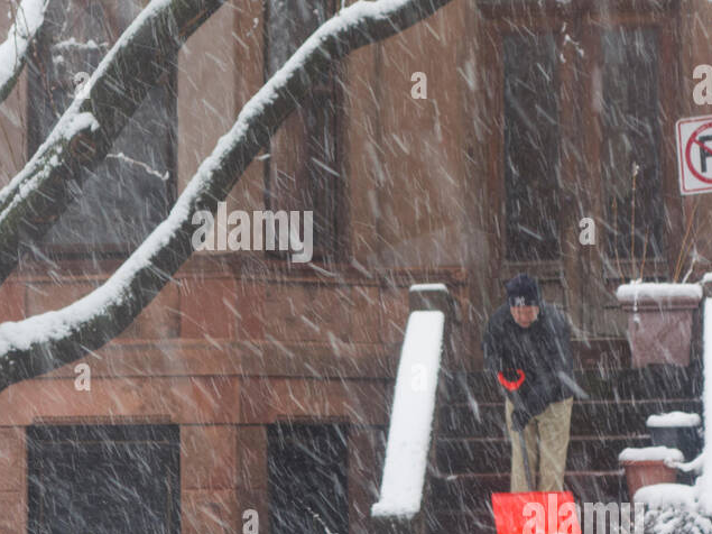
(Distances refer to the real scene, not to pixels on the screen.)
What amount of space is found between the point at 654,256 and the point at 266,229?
3.79 meters

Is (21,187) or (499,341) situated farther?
(499,341)

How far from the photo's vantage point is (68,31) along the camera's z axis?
92.5ft

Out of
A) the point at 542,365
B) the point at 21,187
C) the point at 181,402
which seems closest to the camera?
the point at 21,187

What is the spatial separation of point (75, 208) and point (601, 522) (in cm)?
739

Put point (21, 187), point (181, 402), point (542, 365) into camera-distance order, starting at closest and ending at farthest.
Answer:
1. point (21, 187)
2. point (542, 365)
3. point (181, 402)

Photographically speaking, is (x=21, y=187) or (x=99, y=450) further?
(x=99, y=450)

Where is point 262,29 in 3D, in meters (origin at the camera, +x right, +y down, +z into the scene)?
(-0.81, -2.07, 28.05)

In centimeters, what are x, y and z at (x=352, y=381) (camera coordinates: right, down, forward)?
(-3, 98, 2732)

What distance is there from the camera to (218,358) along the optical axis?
2647 cm

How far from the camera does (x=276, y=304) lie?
27116mm

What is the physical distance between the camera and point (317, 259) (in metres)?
28.0

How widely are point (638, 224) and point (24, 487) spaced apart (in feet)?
21.1

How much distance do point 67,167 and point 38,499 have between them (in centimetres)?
1089

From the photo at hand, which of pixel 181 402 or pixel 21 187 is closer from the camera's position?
pixel 21 187

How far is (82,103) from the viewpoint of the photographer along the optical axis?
16499 millimetres

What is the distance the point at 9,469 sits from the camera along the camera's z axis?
2665cm

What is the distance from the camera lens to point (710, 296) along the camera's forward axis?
23.5 metres

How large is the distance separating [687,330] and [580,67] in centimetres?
636

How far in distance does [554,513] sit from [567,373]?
1.61 metres

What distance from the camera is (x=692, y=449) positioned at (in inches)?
877

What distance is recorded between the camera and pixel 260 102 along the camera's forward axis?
1654cm

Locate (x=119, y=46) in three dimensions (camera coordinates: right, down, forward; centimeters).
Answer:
(-120, -111, 1624)
